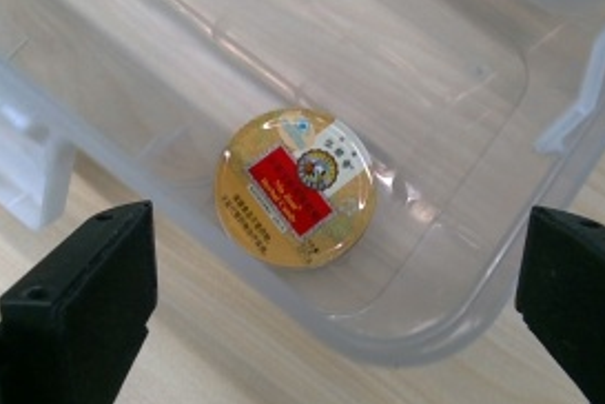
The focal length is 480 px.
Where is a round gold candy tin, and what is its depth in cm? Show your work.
Location: (295, 187)
Opposite edges: (294, 109), (294, 267)
Apparent span = 267 - 109 = 158 px
True span ~ 6.8 cm
Distance = focal length * true span / apparent span = 480 * 6.8 / 158 = 20.7 cm
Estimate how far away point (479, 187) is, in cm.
24.0
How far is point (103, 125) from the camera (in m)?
0.234
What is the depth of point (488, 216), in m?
0.237
